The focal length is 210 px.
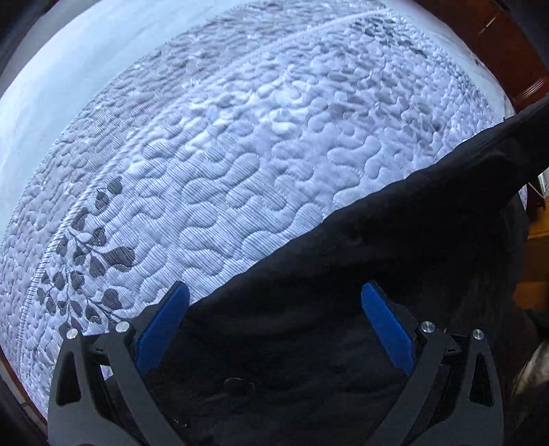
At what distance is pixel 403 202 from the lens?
131mm

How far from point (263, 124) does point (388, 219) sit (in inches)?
5.37

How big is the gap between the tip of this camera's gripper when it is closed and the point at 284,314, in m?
0.028

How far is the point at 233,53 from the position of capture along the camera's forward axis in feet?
0.639

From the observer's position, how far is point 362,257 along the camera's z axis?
138mm

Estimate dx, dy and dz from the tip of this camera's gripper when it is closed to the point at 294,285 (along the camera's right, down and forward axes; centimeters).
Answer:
(1.3, 0.6, 0.7)

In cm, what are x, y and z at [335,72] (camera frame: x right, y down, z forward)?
(7.3, -18.9, 20.1)

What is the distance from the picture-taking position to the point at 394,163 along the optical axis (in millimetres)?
183

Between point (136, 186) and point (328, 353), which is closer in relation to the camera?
point (328, 353)

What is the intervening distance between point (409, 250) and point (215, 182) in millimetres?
165

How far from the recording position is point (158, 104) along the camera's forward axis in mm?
176

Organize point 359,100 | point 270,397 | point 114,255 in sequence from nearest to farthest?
point 270,397, point 114,255, point 359,100

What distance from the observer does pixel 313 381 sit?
0.128m

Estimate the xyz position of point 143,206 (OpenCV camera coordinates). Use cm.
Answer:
(-11.6, -1.7, 15.7)

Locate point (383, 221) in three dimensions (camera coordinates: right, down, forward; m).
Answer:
(0.075, -0.003, 0.135)

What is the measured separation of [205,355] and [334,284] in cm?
10.9

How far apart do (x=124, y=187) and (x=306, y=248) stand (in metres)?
0.172

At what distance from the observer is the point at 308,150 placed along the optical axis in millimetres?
178

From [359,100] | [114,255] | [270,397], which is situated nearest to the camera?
[270,397]

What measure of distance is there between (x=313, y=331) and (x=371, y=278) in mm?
57

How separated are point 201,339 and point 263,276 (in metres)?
0.068

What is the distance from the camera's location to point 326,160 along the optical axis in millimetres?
177

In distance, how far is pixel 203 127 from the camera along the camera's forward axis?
6.88 inches

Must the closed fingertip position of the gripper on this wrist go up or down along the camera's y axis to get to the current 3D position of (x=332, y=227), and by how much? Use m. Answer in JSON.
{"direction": "up", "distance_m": 0.033}

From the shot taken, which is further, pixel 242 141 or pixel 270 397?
pixel 242 141

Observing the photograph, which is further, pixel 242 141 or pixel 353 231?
pixel 242 141

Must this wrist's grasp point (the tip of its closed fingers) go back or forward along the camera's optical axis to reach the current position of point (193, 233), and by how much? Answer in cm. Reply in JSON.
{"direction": "forward", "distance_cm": 2.7}
